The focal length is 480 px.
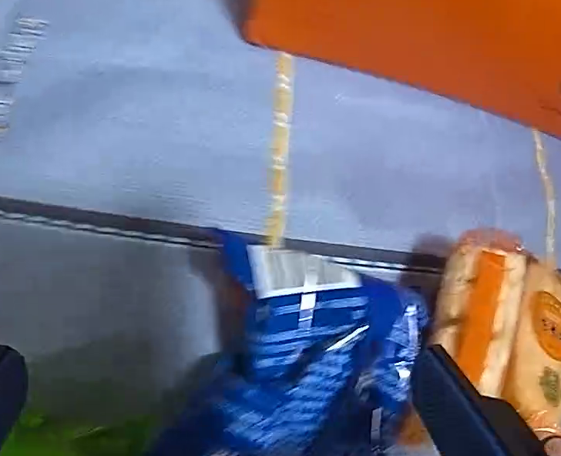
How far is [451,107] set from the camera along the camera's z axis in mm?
232

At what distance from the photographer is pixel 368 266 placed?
0.635 ft

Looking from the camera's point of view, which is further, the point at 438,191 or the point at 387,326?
the point at 438,191

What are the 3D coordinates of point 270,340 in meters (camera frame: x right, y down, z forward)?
(-0.002, 0.031, 0.131)

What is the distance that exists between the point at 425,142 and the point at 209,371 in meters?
0.14

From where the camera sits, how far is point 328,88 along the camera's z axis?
214 mm

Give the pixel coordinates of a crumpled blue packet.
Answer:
(302,397)

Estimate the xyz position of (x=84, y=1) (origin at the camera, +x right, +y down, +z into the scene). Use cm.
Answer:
(-9.1, -10.9, 19.5)

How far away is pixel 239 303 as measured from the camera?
0.575ft

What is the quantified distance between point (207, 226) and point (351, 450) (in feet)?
0.32

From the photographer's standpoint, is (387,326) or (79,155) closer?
(387,326)

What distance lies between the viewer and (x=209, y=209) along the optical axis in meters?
0.18

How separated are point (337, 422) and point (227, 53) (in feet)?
0.53

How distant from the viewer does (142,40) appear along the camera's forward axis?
7.73 inches

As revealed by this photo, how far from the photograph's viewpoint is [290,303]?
0.445 ft

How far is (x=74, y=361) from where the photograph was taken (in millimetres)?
153

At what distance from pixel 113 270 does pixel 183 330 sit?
0.03 metres

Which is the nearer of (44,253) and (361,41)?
(44,253)
